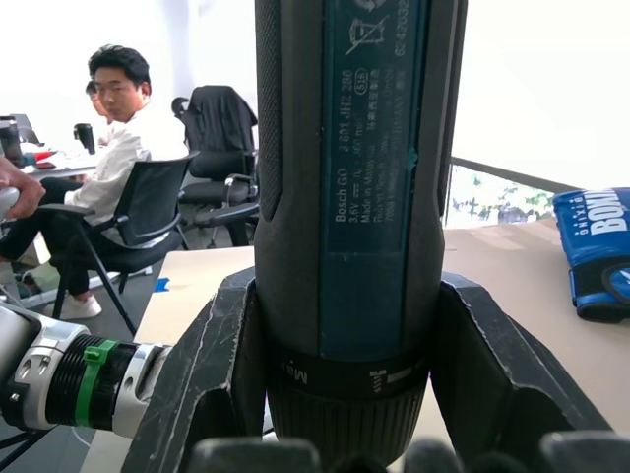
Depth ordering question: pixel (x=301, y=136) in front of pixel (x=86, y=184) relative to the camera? yep
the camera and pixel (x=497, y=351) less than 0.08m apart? yep
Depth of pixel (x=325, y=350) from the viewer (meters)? 0.070
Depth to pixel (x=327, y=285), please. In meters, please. 0.066
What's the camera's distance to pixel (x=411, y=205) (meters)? 0.063
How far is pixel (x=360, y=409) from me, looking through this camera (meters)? 0.074
